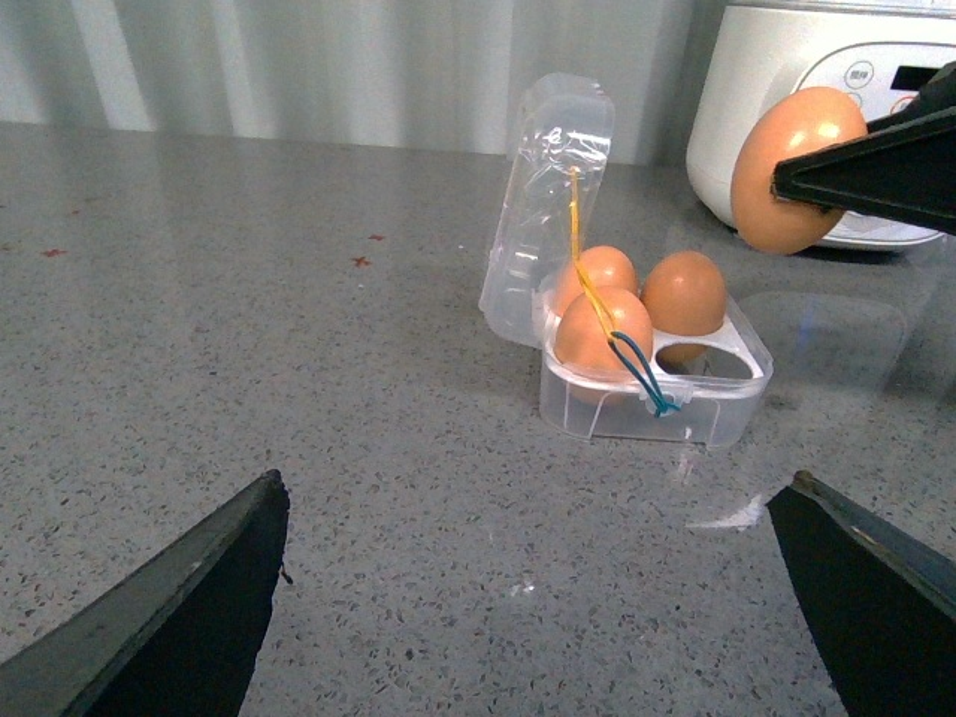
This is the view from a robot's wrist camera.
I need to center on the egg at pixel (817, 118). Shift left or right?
Right.

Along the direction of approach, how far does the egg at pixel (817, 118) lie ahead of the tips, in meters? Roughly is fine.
0.14 m.

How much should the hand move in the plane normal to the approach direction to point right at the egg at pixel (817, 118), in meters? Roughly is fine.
0.11 m to the right, 0.04 m up.

